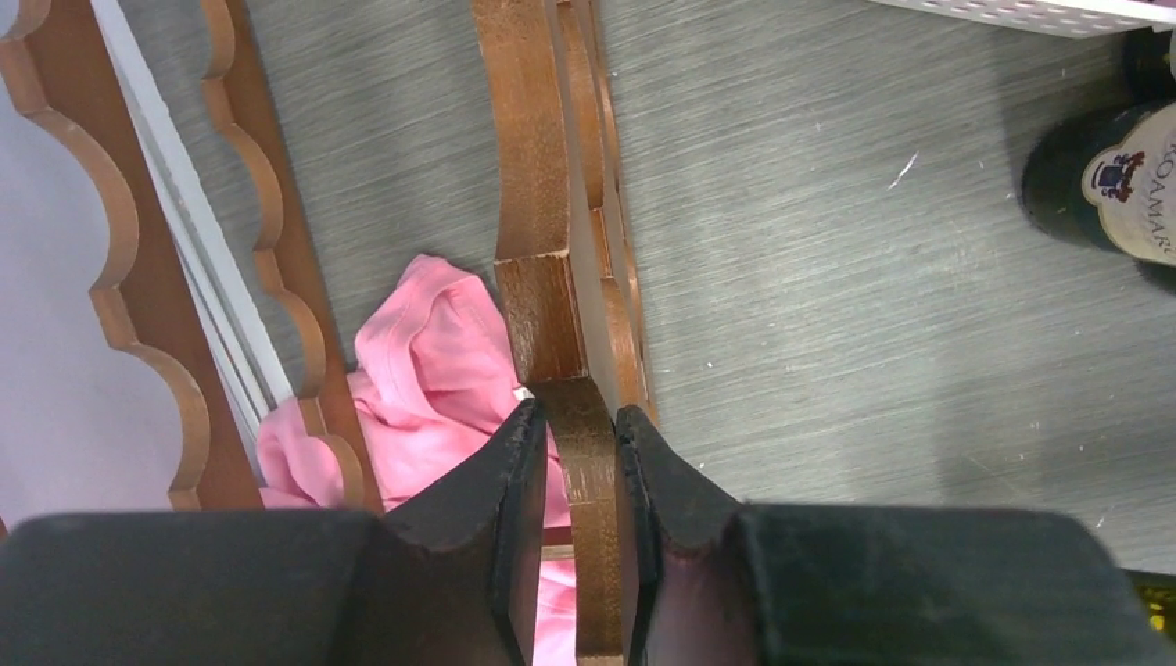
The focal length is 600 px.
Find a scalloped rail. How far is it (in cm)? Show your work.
Position in the image: (239, 100)
Edges: (256, 266), (314, 250)
Size in pixels = √((314 − 256)² + (266 − 250)²) = 60 px
Real size ≈ 3.8 cm
Depth = focal length × real size / size in pixels = 600 × 3.8 / 60 = 38.0 cm
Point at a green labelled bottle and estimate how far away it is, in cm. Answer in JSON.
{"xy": [1100, 169], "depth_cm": 27.6}
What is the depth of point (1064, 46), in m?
0.32
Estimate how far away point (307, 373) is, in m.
0.39
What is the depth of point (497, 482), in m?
0.09
